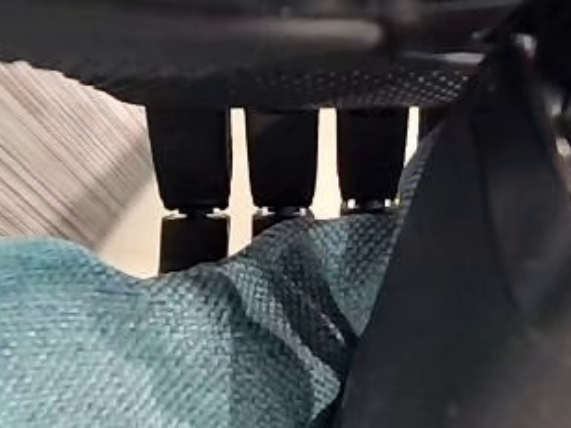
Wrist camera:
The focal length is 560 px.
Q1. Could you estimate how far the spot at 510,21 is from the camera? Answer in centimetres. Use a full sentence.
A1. Relative to the camera, the spot at 510,21 sits at a depth of 6.0 centimetres.

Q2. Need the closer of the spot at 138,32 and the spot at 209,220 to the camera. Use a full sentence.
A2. Weighing the spot at 138,32 against the spot at 209,220 for camera distance, the nearer is the spot at 138,32.

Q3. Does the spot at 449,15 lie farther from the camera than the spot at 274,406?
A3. nope

